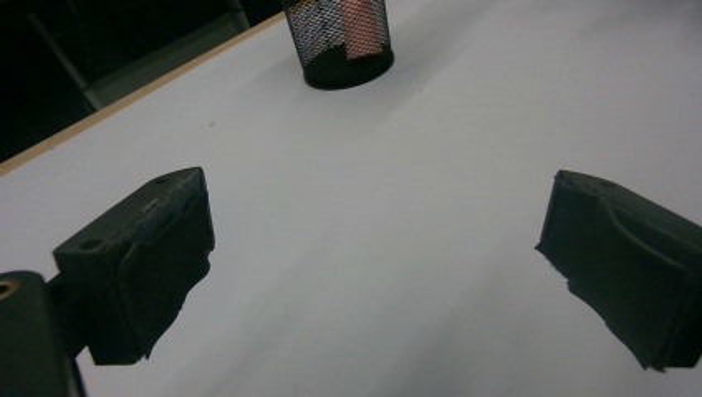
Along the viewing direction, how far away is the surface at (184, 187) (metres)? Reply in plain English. From the viewpoint of this photo, the surface at (184, 187) is 0.085 m away.
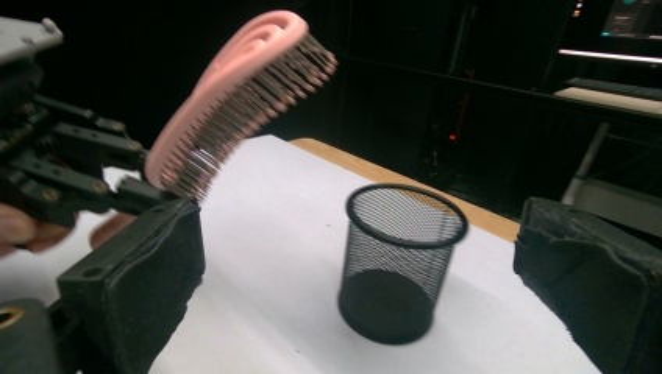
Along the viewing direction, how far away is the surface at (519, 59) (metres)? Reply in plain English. From the viewpoint of this photo, the surface at (519, 59) is 1.522 m away.
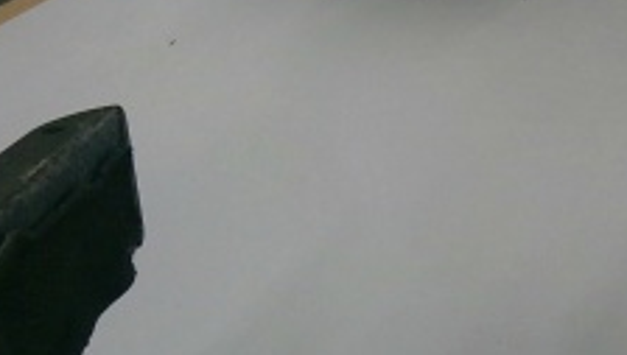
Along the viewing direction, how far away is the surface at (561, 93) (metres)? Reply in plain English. From the viewpoint of this photo, the surface at (561, 93) is 0.212 m away.
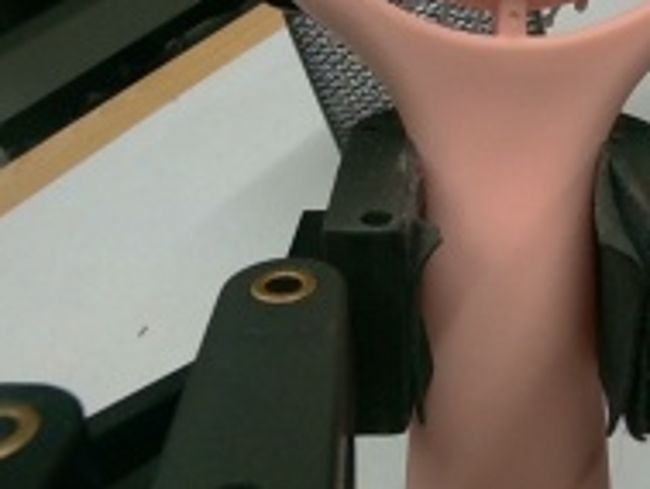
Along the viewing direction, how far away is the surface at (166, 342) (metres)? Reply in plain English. From the viewpoint of this photo, the surface at (166, 342) is 0.278 m away.
